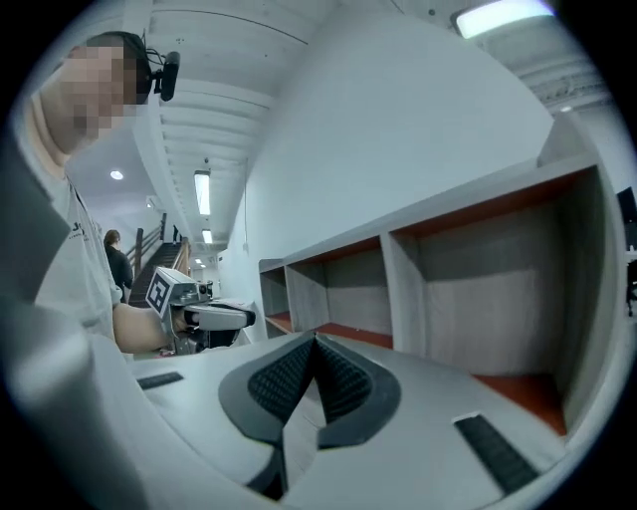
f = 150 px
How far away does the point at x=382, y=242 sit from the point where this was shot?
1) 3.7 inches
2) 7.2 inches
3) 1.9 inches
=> 2) 7.2 inches
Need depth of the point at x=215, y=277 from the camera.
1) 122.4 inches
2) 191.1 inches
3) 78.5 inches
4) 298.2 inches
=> 2) 191.1 inches
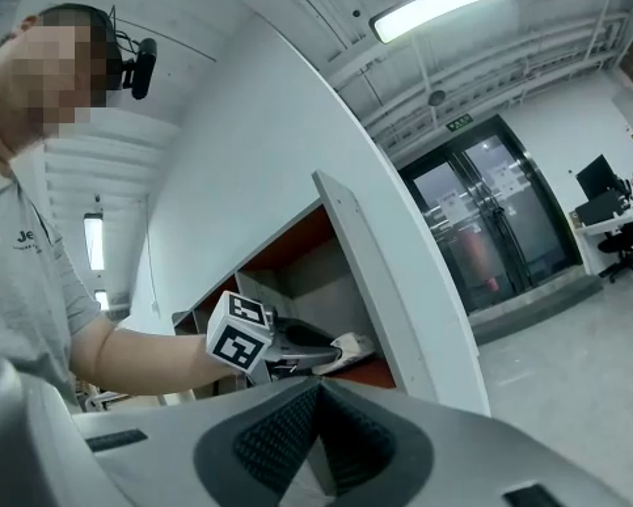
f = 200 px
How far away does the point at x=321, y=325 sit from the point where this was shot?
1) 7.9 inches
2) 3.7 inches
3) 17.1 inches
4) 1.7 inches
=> 3) 17.1 inches
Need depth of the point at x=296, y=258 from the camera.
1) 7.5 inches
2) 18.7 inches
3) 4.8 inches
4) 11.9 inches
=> 2) 18.7 inches
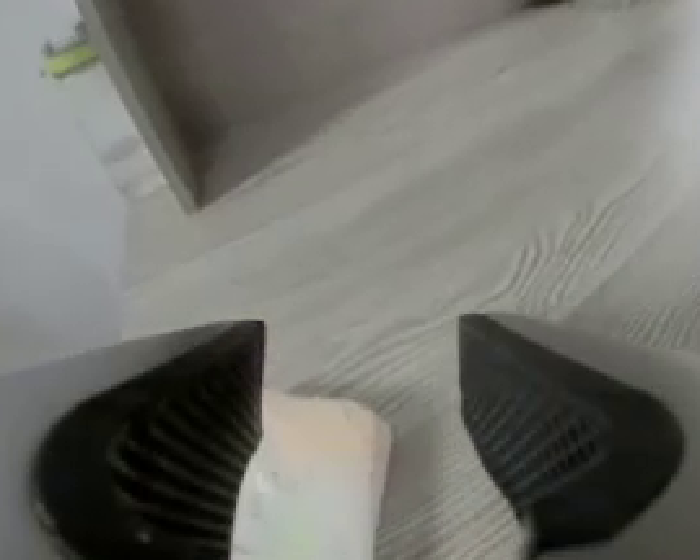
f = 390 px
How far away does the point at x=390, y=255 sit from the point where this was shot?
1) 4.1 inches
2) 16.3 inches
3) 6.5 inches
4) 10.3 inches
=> 4) 10.3 inches
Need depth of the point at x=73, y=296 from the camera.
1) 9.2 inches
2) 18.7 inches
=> 2) 18.7 inches
